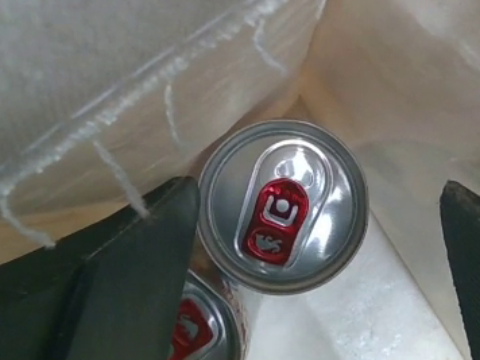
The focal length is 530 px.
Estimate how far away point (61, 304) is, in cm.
7.4
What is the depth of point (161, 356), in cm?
11.9
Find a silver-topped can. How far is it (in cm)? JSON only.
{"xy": [283, 215], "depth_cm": 15.4}
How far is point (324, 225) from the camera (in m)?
0.155
